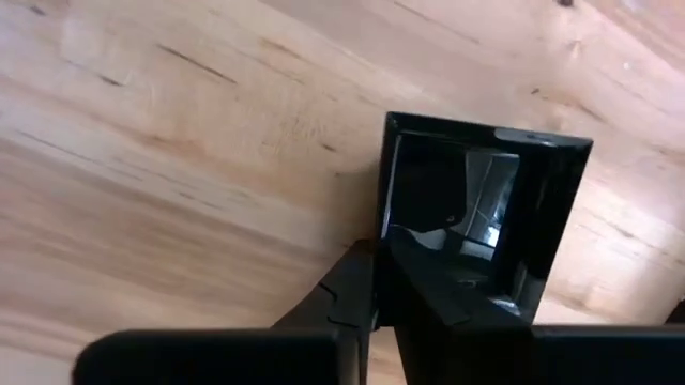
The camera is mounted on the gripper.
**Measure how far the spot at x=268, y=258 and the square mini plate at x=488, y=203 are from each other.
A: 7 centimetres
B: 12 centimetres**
A

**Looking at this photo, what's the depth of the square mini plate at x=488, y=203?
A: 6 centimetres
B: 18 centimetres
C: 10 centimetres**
C

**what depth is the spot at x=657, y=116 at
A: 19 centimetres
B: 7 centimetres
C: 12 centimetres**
C

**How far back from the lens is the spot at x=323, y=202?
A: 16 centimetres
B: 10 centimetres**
B

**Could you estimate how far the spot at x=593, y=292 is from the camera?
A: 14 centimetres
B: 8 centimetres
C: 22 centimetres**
A

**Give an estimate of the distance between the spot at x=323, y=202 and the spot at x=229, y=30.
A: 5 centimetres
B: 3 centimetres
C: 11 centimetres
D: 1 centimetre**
A

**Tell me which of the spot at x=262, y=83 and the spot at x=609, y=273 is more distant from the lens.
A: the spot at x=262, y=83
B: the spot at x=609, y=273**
B

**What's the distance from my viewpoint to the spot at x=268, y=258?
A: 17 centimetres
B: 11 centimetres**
B

